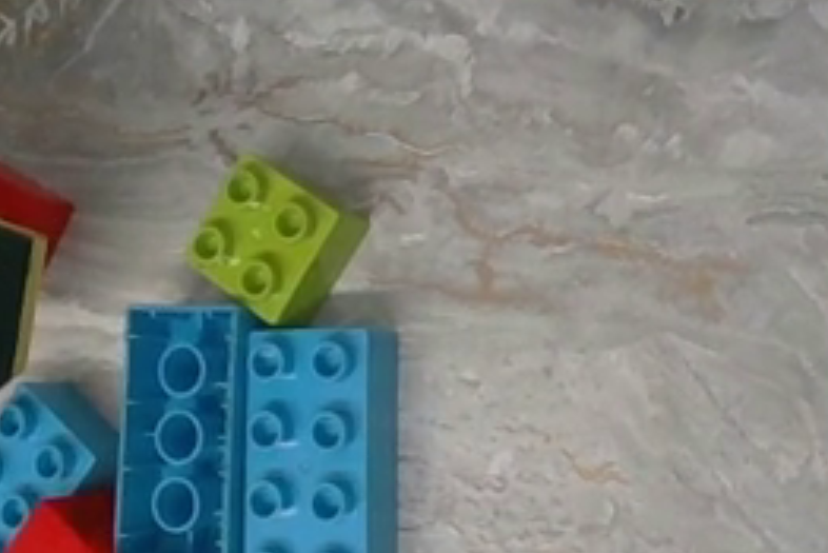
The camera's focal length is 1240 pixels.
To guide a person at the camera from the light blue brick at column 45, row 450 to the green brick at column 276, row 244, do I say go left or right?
right
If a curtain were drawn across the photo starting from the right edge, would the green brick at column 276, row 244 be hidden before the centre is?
no
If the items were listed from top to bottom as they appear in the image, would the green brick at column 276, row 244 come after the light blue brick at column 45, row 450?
no
